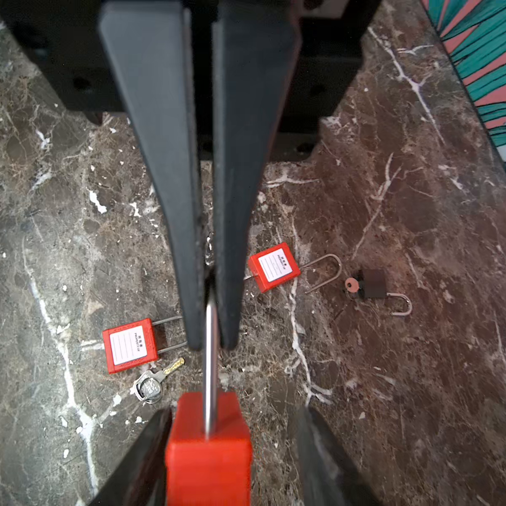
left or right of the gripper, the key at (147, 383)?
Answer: Left
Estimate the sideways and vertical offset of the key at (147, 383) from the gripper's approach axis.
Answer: Left by 8.1 centimetres, down by 14.1 centimetres
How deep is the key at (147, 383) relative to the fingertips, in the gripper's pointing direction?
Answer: Roughly 13.9 centimetres
